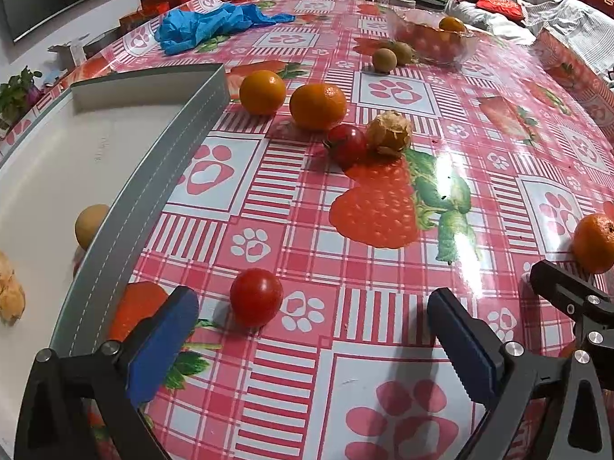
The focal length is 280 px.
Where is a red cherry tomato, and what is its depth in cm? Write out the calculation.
Location: (256, 291)
Edges: (229, 297), (282, 297)
Apparent size = 282 - 229 = 53 px
Real size ~ 2.0 cm
Distance from the camera = focal length * real size / apparent size = 280 * 2.0 / 53 = 10.6 cm
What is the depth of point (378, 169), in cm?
16.2
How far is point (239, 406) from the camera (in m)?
0.09
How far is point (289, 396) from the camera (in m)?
0.09
